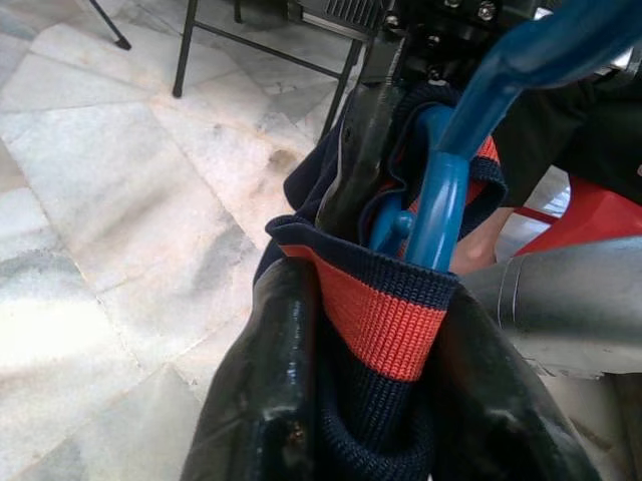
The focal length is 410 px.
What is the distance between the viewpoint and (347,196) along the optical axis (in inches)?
3.98

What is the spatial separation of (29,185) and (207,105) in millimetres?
465

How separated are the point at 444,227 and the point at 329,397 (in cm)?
3.2

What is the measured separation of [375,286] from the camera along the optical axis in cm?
6.1

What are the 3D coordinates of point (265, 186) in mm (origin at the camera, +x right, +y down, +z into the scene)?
(-148, -143, 1011)

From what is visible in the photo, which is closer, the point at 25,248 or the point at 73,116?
the point at 25,248

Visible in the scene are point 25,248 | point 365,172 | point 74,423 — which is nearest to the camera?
point 365,172

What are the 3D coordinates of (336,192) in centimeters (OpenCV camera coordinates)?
(0.3, -1.3, 10.4)

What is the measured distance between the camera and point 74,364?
71.4 cm

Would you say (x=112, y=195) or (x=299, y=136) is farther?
(x=299, y=136)

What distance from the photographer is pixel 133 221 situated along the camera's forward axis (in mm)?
875

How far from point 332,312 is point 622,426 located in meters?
1.19

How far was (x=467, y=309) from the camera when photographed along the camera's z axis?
2.73 inches

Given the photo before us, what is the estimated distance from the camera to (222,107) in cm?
110.7

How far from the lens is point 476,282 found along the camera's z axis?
1.154ft

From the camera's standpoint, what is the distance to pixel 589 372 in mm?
301

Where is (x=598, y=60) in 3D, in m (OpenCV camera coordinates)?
(0.036, -0.024, 0.052)

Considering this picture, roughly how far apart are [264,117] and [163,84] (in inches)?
11.27

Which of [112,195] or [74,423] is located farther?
[112,195]

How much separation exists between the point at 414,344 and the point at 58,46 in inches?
53.87

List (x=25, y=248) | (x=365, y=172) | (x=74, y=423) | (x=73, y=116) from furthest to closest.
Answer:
(x=73, y=116) > (x=25, y=248) > (x=74, y=423) > (x=365, y=172)

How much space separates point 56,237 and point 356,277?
0.93 m

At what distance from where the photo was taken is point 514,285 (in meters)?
0.32
